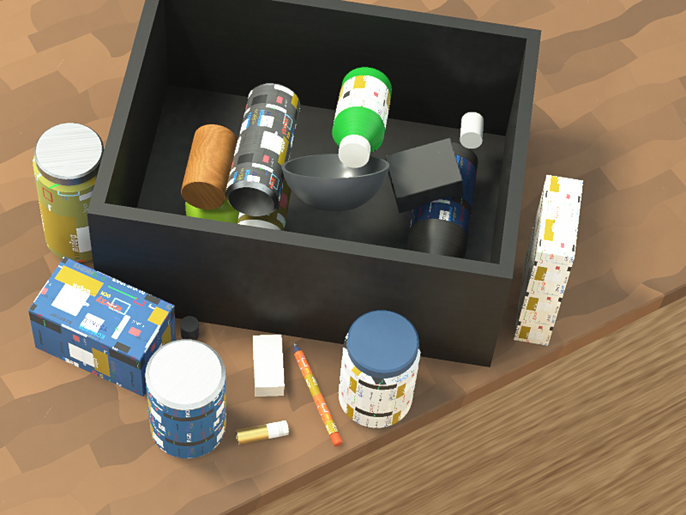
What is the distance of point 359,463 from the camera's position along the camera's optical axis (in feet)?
8.94

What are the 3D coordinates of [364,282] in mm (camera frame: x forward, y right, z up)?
(1698, 20, -24)

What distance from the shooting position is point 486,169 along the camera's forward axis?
192.2cm

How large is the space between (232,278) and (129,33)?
1.331 feet

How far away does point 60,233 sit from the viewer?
1.79 metres

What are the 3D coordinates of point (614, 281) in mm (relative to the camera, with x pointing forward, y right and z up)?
(1859, 282, -24)

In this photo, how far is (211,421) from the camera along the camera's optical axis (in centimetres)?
167.4

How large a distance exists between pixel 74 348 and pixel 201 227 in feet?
0.63

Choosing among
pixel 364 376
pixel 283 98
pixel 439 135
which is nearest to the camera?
pixel 364 376

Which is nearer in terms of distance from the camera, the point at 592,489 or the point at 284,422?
the point at 284,422

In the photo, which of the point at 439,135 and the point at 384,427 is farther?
the point at 439,135

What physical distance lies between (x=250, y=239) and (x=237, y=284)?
0.281ft

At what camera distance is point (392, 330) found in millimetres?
1680

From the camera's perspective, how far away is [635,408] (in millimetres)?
2798

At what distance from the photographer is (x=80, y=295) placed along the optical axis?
1729 mm

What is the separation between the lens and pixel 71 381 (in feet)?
5.79

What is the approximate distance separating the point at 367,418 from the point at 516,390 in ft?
3.61
